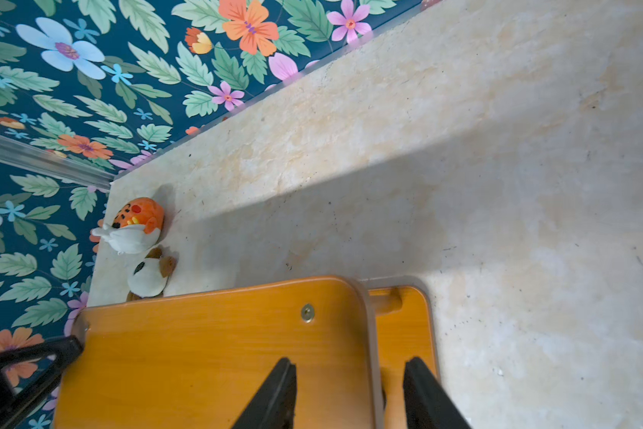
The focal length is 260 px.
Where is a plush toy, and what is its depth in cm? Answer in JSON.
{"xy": [132, 235], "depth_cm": 42.1}
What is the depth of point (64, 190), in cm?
62.8
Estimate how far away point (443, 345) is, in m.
0.223
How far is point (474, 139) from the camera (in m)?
0.249
